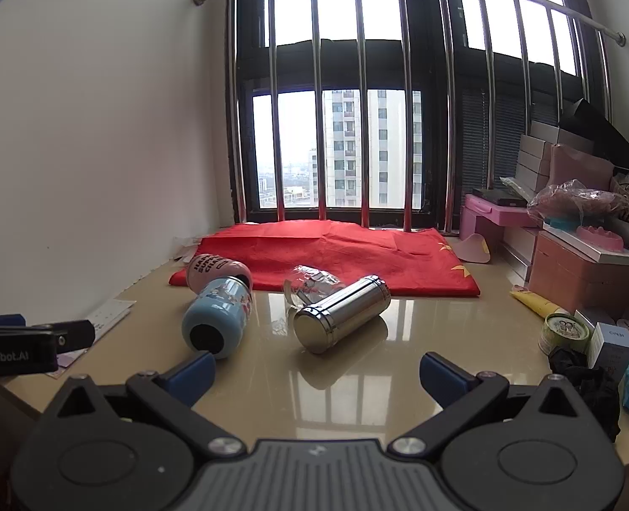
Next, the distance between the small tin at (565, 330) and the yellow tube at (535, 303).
0.128 metres
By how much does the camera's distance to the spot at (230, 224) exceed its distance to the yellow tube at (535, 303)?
0.648 metres
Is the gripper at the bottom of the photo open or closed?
The gripper is open, with its two jaws spread wide apart.
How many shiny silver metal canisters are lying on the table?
One
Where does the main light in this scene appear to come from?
Daylight comes in through the bright window at the back.
